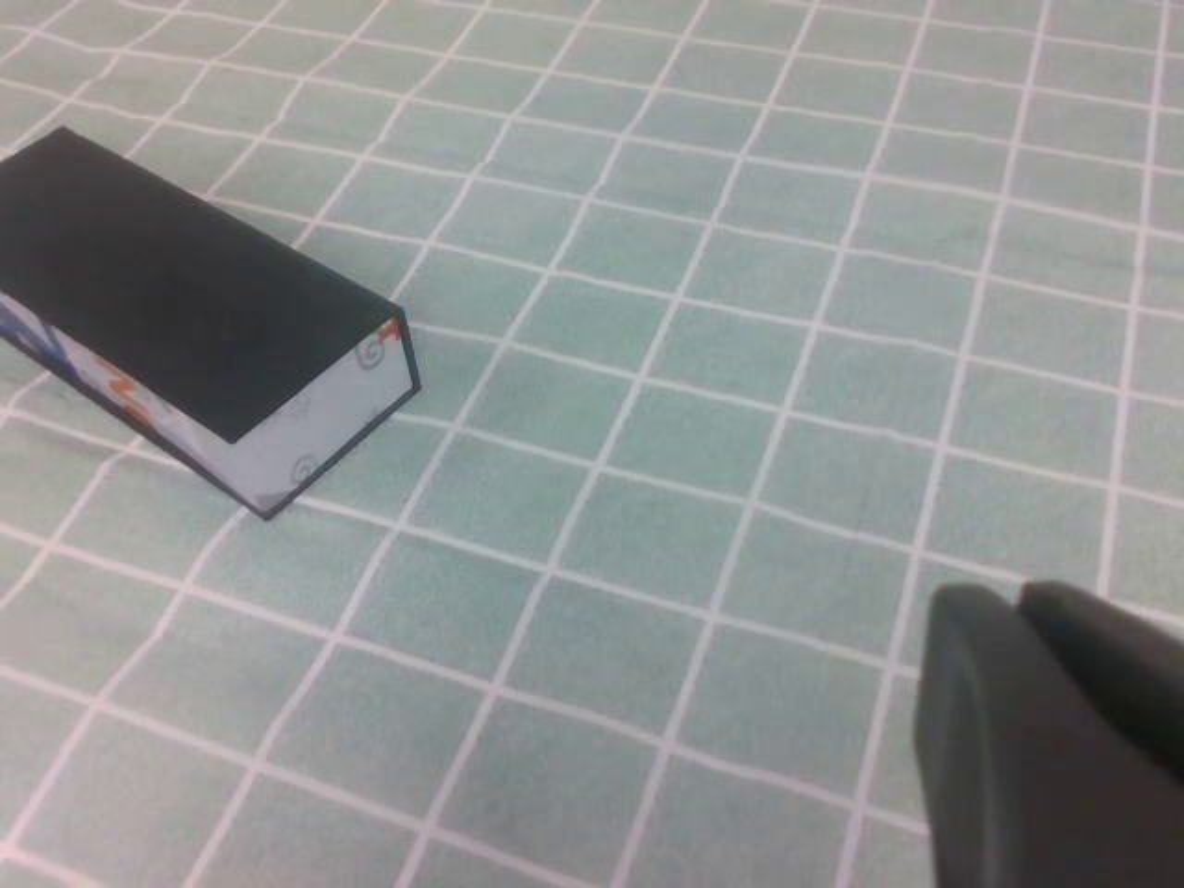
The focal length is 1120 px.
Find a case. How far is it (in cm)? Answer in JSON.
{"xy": [185, 306], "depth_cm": 34.8}
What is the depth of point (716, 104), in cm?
47.1
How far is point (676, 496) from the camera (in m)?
0.342
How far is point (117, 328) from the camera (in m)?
0.344
